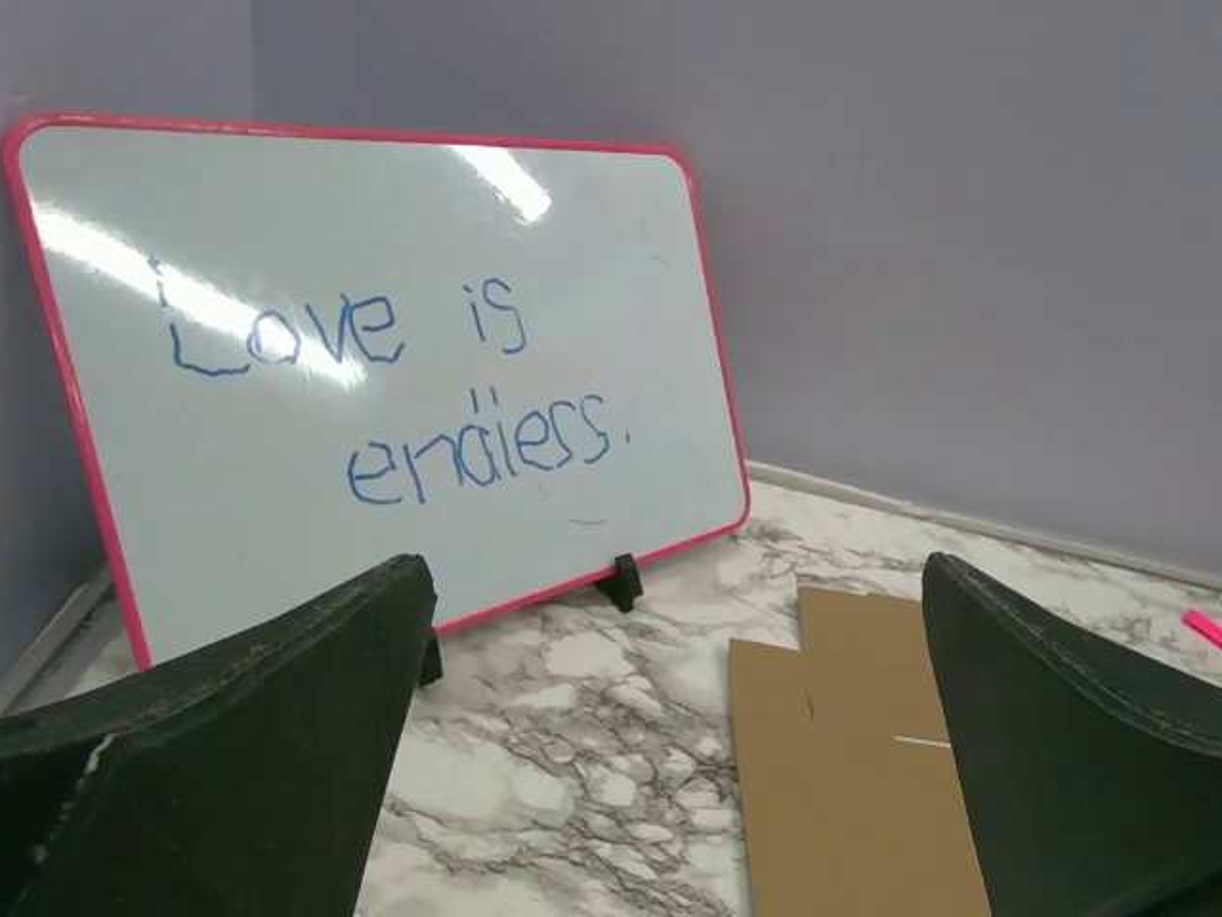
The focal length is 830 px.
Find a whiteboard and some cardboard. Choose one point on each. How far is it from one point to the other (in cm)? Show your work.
Whiteboard: at (382, 323), depth: about 48.2 cm
Cardboard: at (860, 849), depth: about 48.9 cm
Gap in the image plane: about 41.8 cm
Depth gap = 48.9 - 48.2 = 0.7 cm
Total distance = sqrt(gap in the image plane^2 + depth gap^2) = sqrt(41.8^2 + 0.7^2) = 41.8 cm
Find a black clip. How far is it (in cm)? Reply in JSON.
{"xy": [619, 587], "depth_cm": 58.2}
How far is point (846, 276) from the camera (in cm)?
69.9
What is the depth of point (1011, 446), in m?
0.803
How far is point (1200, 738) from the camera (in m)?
0.069
